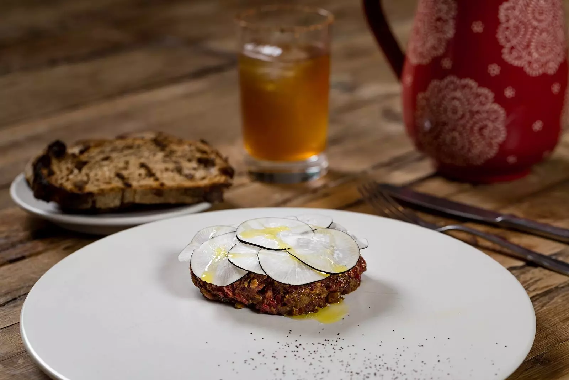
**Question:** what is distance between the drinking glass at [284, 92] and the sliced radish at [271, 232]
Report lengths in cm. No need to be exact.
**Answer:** 21 centimeters.

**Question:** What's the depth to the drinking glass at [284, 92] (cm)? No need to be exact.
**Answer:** 75 centimeters.

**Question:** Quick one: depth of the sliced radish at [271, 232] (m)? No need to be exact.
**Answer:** 0.56 meters.

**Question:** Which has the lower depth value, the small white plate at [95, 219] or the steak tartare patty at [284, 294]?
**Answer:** The steak tartare patty.

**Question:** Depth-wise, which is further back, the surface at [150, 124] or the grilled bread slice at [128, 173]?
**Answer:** The surface at [150, 124].

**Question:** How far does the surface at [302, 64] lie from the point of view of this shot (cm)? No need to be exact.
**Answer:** 74 centimeters.

